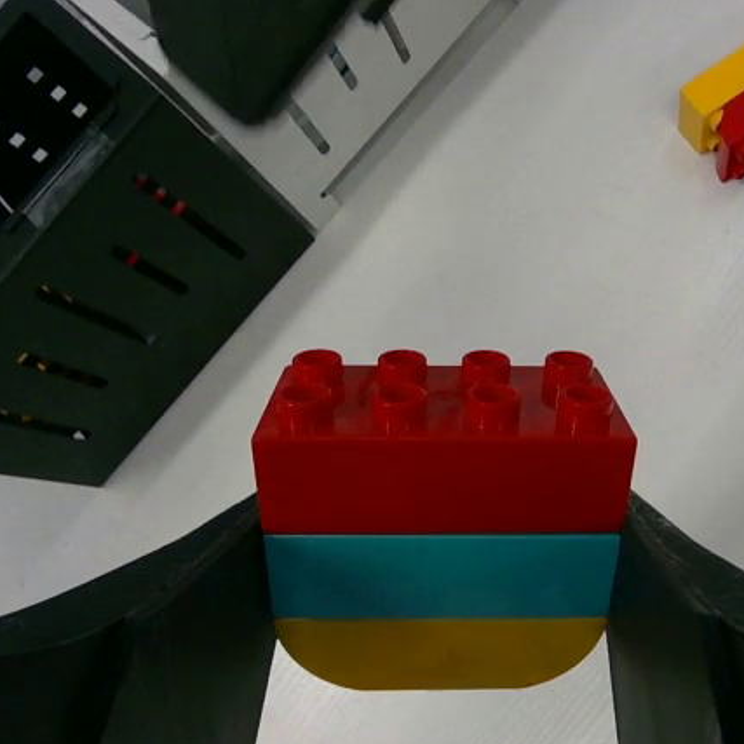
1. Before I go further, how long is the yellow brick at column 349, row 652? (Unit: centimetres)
Looks like 5.8 centimetres.
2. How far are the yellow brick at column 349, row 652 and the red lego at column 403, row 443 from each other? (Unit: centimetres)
4.7 centimetres or so.
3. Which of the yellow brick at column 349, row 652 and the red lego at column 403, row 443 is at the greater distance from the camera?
Farther: the yellow brick
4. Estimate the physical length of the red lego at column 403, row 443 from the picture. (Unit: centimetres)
I'd say 6.2 centimetres.
